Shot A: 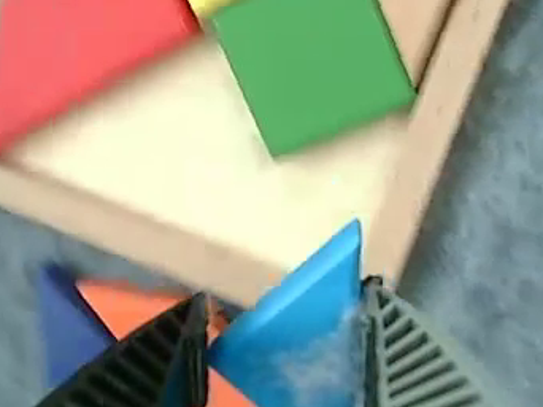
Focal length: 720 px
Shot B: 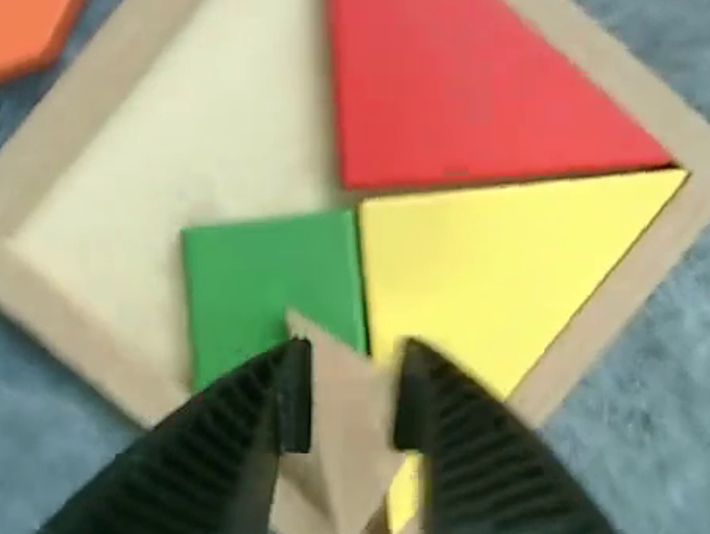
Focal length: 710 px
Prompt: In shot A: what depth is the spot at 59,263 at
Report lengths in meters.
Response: 0.201 m

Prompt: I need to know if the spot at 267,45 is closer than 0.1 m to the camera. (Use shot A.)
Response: no

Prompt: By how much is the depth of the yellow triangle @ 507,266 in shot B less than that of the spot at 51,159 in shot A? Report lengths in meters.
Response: 0.044 m

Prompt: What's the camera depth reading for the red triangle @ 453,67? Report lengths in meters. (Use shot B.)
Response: 0.141 m

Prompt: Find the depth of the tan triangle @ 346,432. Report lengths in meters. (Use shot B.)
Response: 0.145 m

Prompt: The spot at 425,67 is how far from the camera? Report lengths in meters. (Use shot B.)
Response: 0.141 m

